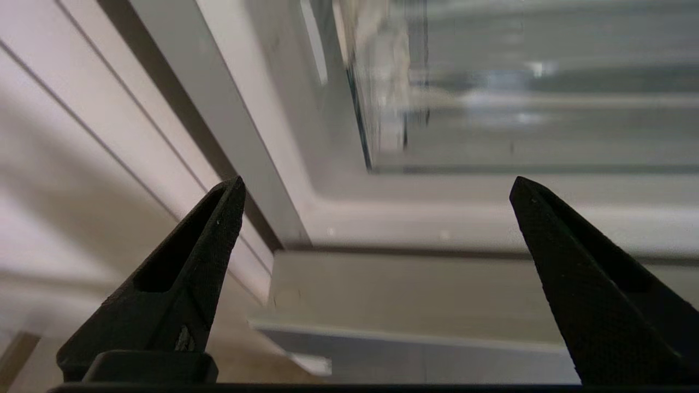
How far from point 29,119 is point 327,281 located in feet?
0.785

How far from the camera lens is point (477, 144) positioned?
241 millimetres

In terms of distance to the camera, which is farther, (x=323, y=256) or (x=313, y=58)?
(x=323, y=256)

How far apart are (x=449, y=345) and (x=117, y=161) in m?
0.281

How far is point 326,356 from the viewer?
30.4 cm

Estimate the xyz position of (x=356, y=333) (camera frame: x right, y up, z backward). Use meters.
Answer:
(0.006, -0.096, -0.242)

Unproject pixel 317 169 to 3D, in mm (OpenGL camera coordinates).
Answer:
(-20, 17, -235)

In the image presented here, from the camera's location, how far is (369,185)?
0.245 meters

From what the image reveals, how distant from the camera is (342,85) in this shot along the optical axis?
20.0 centimetres

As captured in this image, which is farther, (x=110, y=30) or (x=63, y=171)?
(x=63, y=171)

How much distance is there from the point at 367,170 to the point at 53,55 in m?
0.195

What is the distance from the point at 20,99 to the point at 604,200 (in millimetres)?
376

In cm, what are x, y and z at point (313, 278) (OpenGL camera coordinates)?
(-2.7, -6.4, -26.9)

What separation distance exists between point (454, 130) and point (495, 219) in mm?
65

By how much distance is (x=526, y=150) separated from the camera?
23.1cm

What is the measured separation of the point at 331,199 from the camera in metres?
0.251

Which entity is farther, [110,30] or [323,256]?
[323,256]

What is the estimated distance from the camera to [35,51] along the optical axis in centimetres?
19.4

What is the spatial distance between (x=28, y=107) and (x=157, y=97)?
0.325 ft

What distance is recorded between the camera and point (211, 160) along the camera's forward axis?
266 millimetres

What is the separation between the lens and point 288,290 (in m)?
0.268
